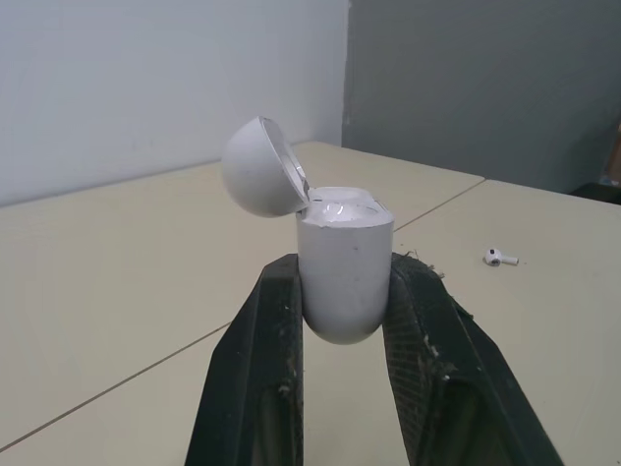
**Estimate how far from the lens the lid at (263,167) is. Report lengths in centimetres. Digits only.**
7.3

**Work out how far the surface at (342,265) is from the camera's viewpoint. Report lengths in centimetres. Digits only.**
7.5

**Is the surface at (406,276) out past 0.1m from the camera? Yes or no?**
no

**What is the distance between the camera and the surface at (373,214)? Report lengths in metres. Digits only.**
0.077

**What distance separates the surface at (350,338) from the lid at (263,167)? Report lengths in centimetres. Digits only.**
3.9

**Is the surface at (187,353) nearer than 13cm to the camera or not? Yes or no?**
no

